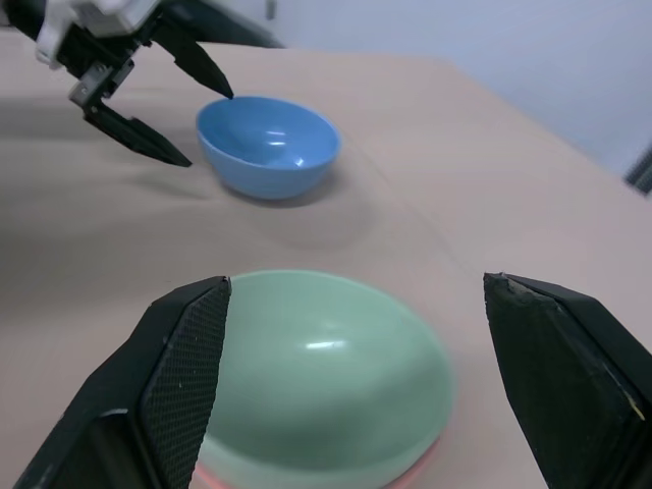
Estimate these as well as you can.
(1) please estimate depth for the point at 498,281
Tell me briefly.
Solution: Approximately 9.5 cm.
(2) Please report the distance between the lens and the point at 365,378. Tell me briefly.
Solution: That's 24.0 cm.
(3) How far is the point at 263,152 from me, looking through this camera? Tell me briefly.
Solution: The depth is 38.8 cm.
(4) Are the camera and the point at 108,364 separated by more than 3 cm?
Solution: Yep.
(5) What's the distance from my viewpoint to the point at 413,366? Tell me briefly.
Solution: 23.0 cm.
